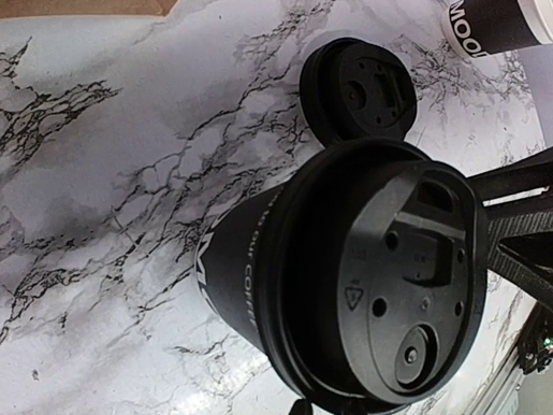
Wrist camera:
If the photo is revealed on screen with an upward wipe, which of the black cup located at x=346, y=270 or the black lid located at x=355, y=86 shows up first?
The black cup
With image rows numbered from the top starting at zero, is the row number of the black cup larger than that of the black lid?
Yes
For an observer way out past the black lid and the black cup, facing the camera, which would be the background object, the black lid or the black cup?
The black cup
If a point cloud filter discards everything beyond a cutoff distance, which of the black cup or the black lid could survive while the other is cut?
The black cup
